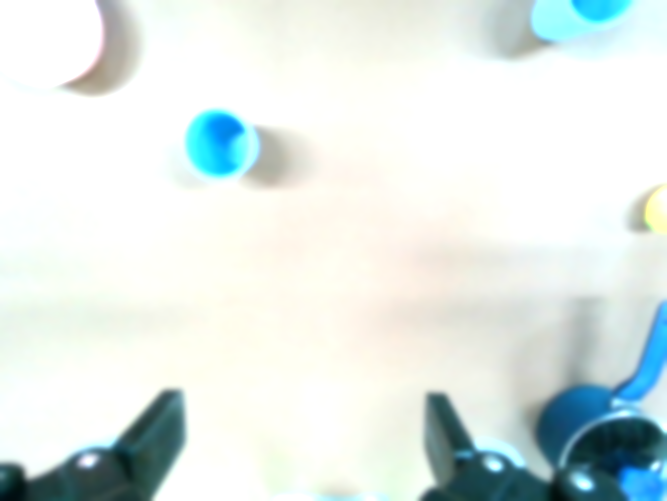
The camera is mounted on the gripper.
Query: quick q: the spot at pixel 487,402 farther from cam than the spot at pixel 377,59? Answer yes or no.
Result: Yes
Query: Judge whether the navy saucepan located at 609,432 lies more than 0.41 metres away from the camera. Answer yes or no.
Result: Yes
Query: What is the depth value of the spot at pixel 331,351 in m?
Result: 0.631 metres
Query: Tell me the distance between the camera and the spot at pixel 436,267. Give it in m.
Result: 0.602 metres
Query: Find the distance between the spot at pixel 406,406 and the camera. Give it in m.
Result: 0.653 metres
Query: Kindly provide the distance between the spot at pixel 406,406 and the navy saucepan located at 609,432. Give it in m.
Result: 0.288 metres
